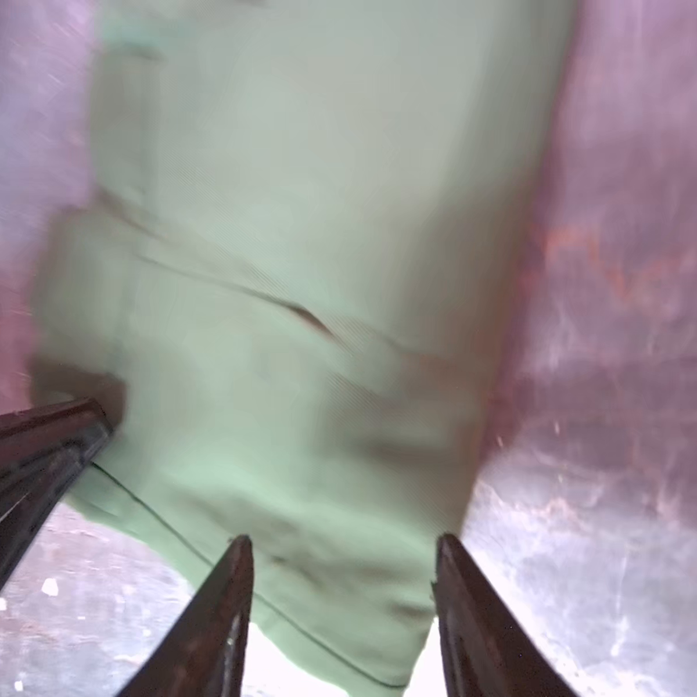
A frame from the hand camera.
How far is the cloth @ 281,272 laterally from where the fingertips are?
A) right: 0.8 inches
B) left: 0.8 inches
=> B) left: 0.8 inches
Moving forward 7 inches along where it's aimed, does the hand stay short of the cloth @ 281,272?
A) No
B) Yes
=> A) No
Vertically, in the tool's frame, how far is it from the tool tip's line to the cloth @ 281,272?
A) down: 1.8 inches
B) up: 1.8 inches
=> B) up: 1.8 inches
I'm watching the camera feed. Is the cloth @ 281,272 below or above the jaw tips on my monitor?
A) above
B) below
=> A) above
